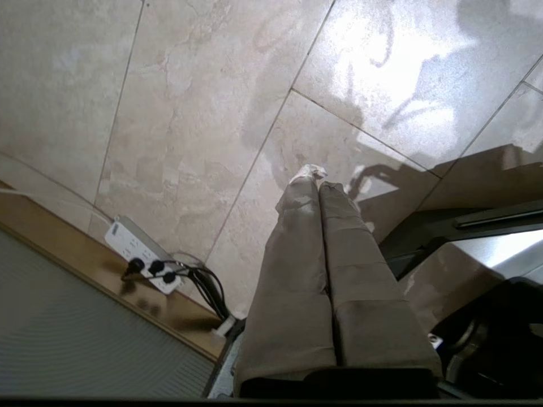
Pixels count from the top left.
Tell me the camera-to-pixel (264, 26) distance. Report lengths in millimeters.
Approx. 755 mm.

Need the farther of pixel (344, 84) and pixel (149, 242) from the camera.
Pixel (149, 242).

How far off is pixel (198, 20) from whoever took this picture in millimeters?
Approx. 797 mm.

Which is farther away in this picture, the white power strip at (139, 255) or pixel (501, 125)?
The white power strip at (139, 255).

